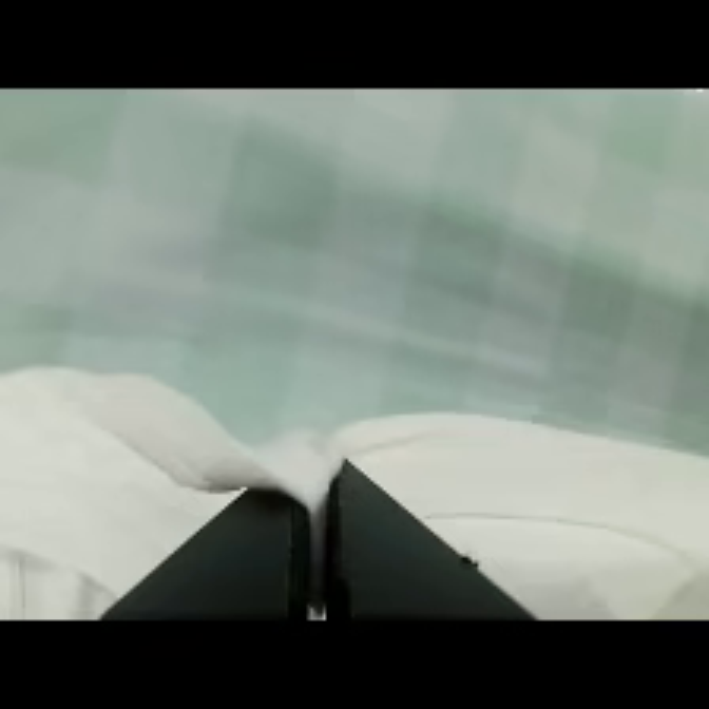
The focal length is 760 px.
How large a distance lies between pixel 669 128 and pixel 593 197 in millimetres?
57

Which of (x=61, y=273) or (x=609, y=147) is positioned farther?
(x=609, y=147)

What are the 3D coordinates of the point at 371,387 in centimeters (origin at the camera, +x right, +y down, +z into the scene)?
(1.6, 0.8, 29.2)

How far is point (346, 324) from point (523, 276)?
3.35 inches

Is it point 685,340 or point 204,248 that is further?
point 685,340

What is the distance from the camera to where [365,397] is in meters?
0.29

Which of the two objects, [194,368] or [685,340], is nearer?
[194,368]

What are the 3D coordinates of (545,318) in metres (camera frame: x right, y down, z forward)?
(0.092, -0.021, 0.326)

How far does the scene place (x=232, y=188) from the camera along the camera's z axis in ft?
0.85

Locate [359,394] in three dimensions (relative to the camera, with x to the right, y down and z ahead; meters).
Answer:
(0.011, 0.010, 0.290)

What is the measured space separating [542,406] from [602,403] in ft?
0.12

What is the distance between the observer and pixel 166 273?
0.25m

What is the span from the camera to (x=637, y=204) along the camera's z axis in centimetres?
34.3

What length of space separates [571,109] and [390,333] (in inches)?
5.05

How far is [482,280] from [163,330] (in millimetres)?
132

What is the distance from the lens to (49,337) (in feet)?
0.79

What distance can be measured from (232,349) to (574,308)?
0.514 ft

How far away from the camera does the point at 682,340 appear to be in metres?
0.36

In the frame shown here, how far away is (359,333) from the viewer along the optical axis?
288 mm

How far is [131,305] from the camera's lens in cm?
24.9

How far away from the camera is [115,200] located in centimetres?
24.4
